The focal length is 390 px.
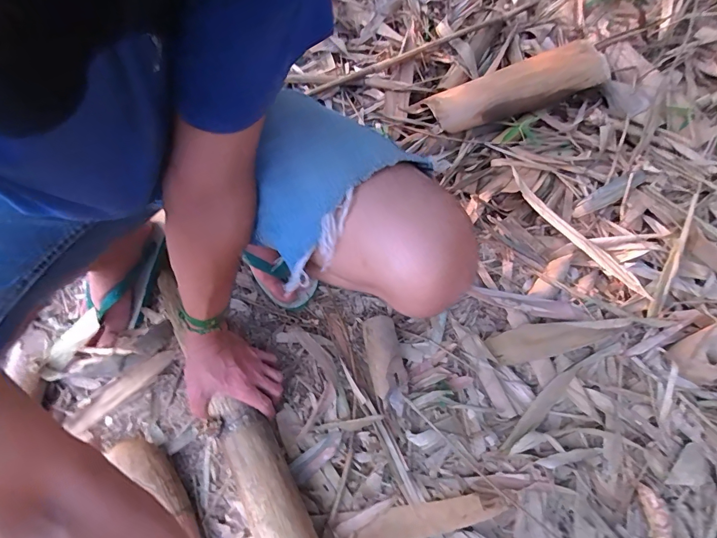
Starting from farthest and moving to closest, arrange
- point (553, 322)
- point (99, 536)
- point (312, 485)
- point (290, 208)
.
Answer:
point (553, 322), point (312, 485), point (290, 208), point (99, 536)

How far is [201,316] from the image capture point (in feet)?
1.55

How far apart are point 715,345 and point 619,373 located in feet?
0.44

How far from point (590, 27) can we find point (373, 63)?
58.3 centimetres

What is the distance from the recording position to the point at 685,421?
58.3 cm

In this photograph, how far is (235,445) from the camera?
0.50 metres

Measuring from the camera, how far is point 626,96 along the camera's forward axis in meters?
0.91

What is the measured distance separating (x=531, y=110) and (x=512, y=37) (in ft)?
1.00

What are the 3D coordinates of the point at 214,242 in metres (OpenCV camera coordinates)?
(-0.142, -0.026, 0.388)

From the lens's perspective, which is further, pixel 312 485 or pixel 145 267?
pixel 145 267

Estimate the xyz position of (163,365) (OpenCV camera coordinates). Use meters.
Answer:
(-0.300, 0.148, 0.606)

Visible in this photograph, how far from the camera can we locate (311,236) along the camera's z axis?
13.71 inches

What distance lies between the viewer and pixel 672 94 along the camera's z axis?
889 mm

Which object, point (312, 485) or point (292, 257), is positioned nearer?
point (292, 257)

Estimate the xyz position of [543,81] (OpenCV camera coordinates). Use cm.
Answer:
(38.2, -38.6, 81.2)

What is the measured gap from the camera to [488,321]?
2.184 feet

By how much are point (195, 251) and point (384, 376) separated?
12.36 inches

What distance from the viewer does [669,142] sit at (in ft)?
2.72

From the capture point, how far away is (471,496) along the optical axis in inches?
20.28

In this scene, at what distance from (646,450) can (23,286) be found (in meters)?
0.79

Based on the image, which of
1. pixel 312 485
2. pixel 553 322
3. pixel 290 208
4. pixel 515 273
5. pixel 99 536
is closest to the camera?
pixel 99 536

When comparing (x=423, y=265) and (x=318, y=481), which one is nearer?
(x=423, y=265)

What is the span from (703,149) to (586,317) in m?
0.48
